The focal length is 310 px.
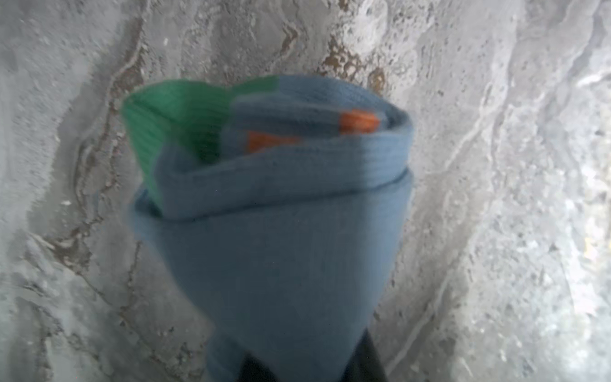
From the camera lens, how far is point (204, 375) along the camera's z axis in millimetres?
149

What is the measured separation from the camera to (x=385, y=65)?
8.9 cm

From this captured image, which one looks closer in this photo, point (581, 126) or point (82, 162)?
point (581, 126)

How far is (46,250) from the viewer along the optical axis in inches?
7.08

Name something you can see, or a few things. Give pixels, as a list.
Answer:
- blue sock (279, 229)

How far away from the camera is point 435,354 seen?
10.4 centimetres

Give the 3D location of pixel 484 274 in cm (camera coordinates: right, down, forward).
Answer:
(5.3, 2.3, 9.2)

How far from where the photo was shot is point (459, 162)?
0.088 m

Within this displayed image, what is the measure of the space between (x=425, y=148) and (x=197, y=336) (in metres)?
0.124

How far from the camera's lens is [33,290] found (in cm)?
19.3

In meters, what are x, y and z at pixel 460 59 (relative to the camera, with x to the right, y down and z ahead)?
(0.044, -0.035, 0.081)

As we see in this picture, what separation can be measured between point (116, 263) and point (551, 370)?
0.177m

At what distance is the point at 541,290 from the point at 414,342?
0.134 feet

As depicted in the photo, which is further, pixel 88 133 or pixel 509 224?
pixel 88 133

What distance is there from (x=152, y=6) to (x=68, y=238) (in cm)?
12.3

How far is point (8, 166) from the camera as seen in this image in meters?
0.180

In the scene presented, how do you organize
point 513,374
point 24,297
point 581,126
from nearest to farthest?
point 581,126 → point 513,374 → point 24,297

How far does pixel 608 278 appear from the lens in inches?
3.17
